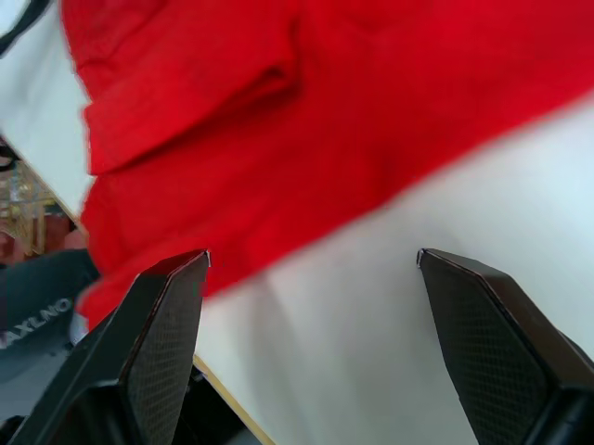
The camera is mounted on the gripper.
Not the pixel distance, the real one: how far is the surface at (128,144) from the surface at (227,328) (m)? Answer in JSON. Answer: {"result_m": 0.092}
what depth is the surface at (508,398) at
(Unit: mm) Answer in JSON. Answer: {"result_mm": 63}
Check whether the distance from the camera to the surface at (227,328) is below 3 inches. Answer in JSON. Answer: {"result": false}
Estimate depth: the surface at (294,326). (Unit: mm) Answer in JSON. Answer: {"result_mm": 124}
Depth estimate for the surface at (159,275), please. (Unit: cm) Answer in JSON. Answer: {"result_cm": 7.4}
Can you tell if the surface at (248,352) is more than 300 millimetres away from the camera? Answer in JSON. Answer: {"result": false}
